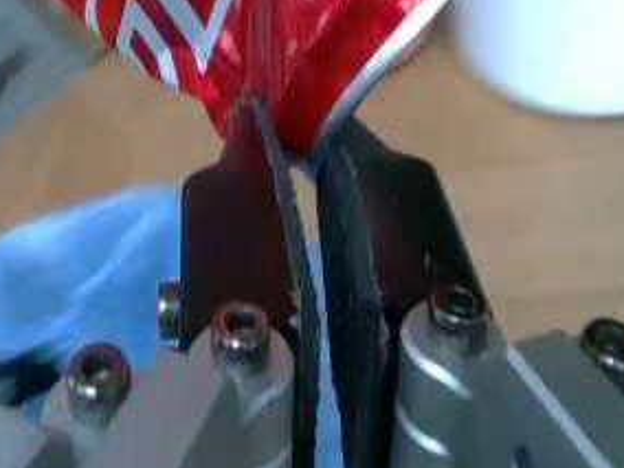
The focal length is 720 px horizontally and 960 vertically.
(1) Compute the depth of pixel <510, 231> in camera coordinates. (Unit: cm) No need to be exact. Tell me briefly.
Solution: Around 78 centimeters.
(2) I want to know how far pixel <510, 231> is from pixel <614, 258>. (Unit: cm) No need to be exact. Answer in a sentence.
Solution: My estimate is 10 centimeters.
(3) How far away does pixel <530, 284> sit from the point where this was shot in cm? No need to be exact. Tell me briefly.
Solution: 74 centimeters, roughly.
(4) Compared to pixel <264, 88>, how much farther from the lens is pixel <62, 124> in cm? No need to be exact. Tell me briefly.
Solution: Roughly 87 centimeters farther from the camera.
(5) How far do you reckon pixel <62, 124> is from pixel <335, 73> in cm? No need to be exact. Tell me briefly.
Solution: Roughly 96 centimeters.
(6) Which is farther out, pixel <335, 73> or pixel <563, 209>? Answer in a sentence.
Solution: Pixel <563, 209> lies farther out.
(7) Pixel <614, 258>: less than 40 centimeters from camera?
Solution: No
